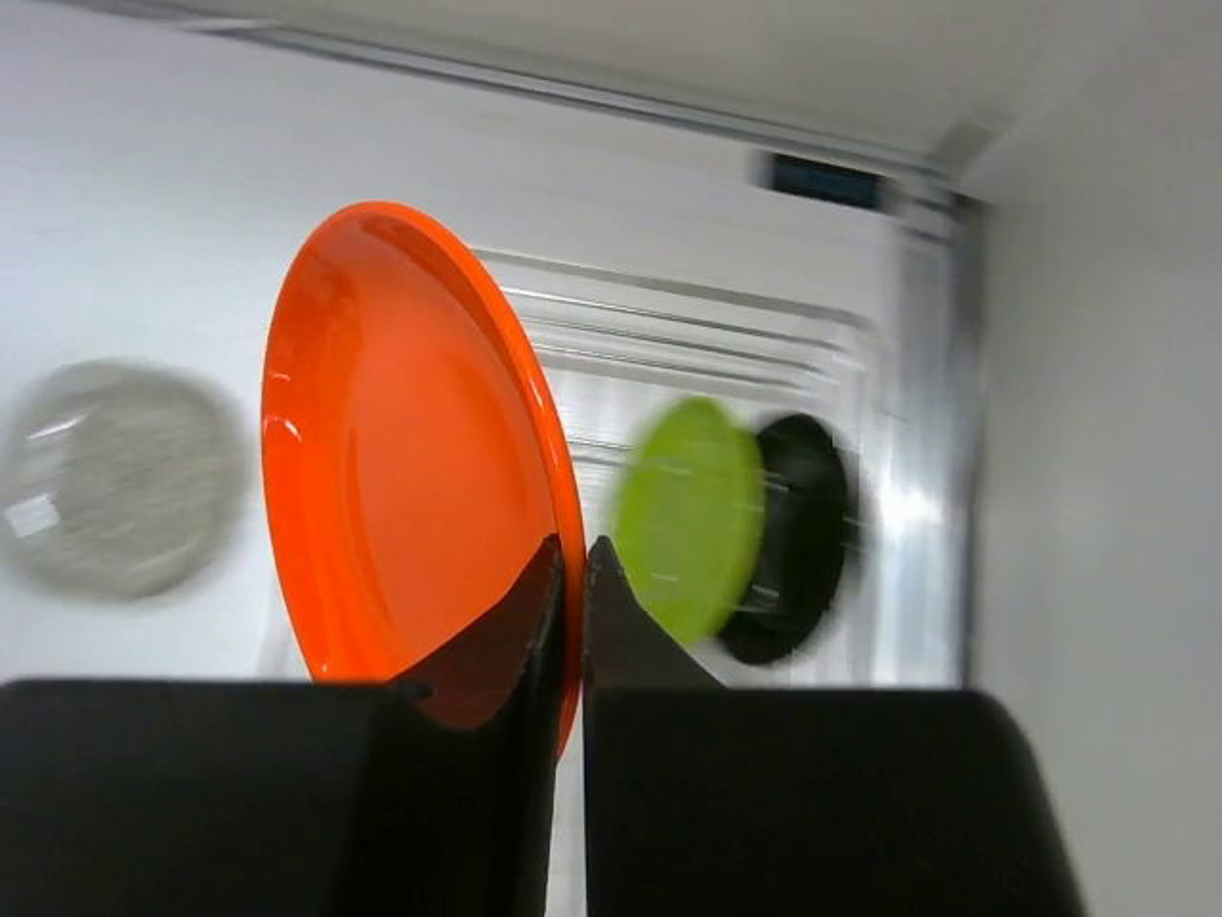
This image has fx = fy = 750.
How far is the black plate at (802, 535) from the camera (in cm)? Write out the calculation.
Actual span ≈ 13.6 cm
Opposite edges: (774, 662), (821, 422)
Apparent span = √((821 − 774)² + (662 − 422)²) = 245 px
Distance = focal length × actual span ÷ apparent span = 750 × 13.6 ÷ 245 = 41.6 cm
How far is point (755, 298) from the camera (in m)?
0.550
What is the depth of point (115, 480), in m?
0.467
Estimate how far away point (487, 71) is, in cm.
55.5
